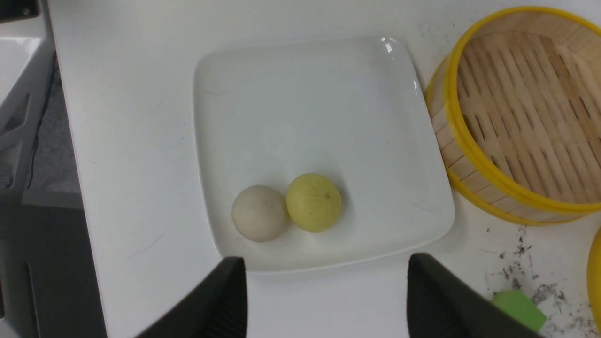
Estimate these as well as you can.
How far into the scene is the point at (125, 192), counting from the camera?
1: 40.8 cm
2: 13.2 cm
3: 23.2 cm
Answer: 1
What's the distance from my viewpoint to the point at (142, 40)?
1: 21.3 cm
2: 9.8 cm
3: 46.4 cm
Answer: 3
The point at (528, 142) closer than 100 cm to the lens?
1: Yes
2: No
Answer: 1
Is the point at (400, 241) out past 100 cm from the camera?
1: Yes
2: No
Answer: 2
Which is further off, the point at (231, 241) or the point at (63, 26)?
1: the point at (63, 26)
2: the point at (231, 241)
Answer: 1
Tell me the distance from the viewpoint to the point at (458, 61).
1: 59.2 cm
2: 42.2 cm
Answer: 2
